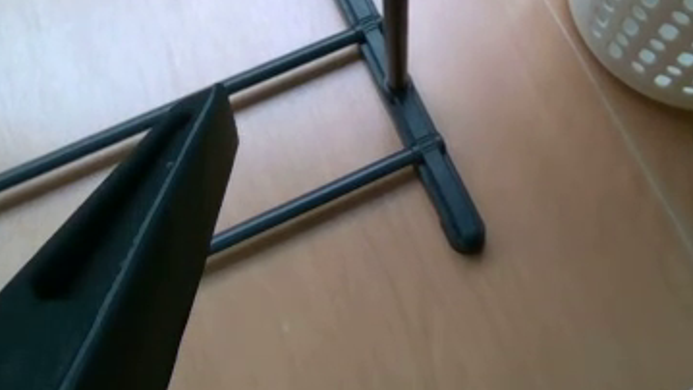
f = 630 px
Relative to the camera, the surface at [143, 8] sits at a depth of eighty-four centimetres.
Along the camera's viewing axis, the surface at [410, 228] is seventy-five centimetres out.
From where the picture was taken, the surface at [674, 333] is about sixty-nine centimetres away.
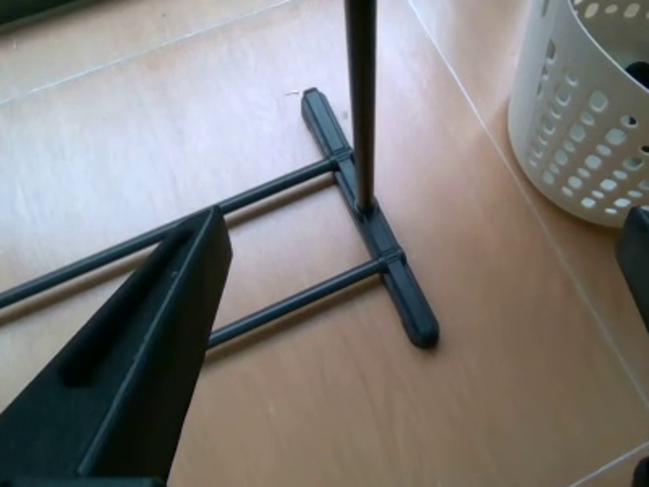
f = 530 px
Relative to the camera, the surface at [271, 473] sits at a depth of sixty-nine centimetres.
Along the camera's viewing axis, the surface at [363, 395] is seventy-one centimetres out.
From where the picture was taken, the surface at [345, 411] is about seventy centimetres away.
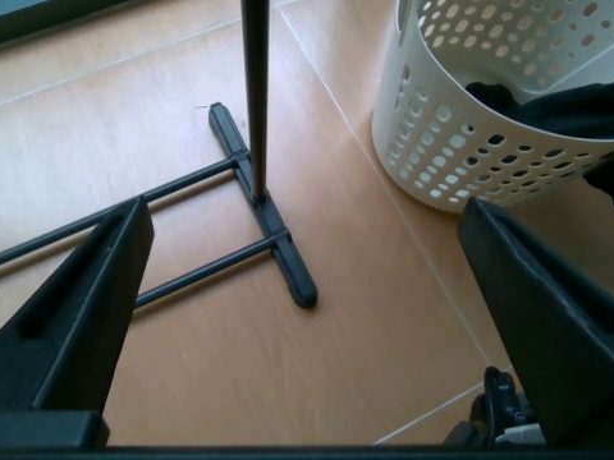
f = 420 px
Relative to the camera, the surface at [221, 422] sits at a depth of sixty-six centimetres.
Along the camera's viewing axis, the surface at [572, 228] is eighty-four centimetres out.
From where the picture was taken, the surface at [363, 396] is about seventy centimetres away.
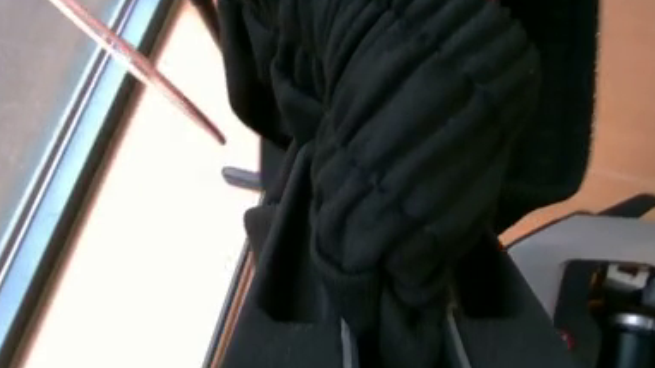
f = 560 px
Relative to the camera, the surface at [611, 348] sits at a depth of ninety-six centimetres.
Along the camera's viewing axis, the surface at [91, 295] is one hundred twenty-six centimetres out.
From where the picture was taken, the surface at [98, 165] is about one hundred thirty-three centimetres away.
